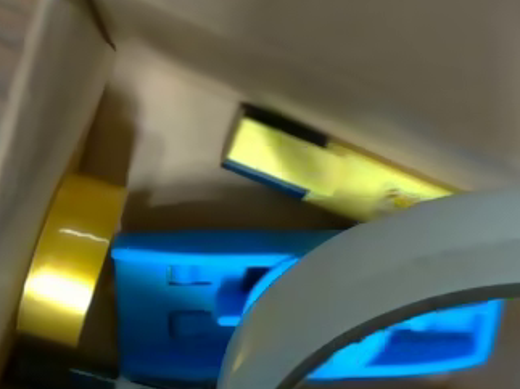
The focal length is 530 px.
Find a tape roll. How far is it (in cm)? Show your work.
Position in the image: (81, 222)
Endpoints: (42, 336), (96, 181)
Size in pixels = sqrt((96 - 42)^2 + (336 - 181)^2) = 164 px
True size: about 4.9 cm
Depth = focal length * true size / size in pixels = 530 * 4.9 / 164 = 15.8 cm
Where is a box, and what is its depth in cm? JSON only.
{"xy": [303, 50], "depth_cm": 19.1}
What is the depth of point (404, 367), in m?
0.16
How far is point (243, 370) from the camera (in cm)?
7.6
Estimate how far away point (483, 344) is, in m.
0.16
